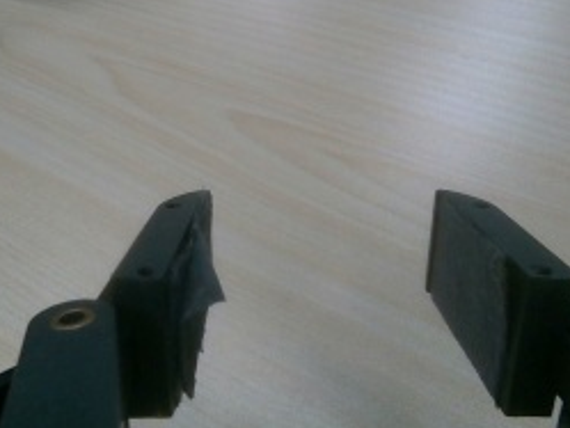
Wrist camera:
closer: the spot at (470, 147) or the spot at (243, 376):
the spot at (243, 376)
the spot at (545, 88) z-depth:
21.3 centimetres
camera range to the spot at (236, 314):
15.0 centimetres
